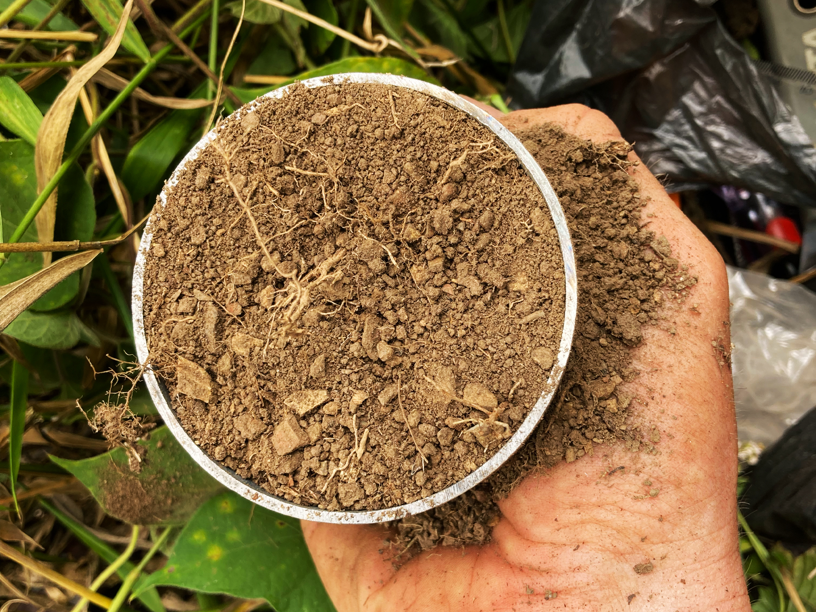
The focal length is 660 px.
I'm checking: the metal cylinder further than 56 mm from the camera?
1) Yes 2) No
1
Please report the distance between the lens and the green grass blade at x=16, y=422.
1) 263 mm 2) 155 mm
2
How far is the surface at x=299, y=291 from where the picture was taken?
1) 120 mm 2) 60 mm
1
What distance separates the surface at x=108, y=493 from the camera?
1) 160 mm 2) 285 mm
1
Estimate depth: the surface at x=159, y=335.
1) 125 mm 2) 76 mm
1
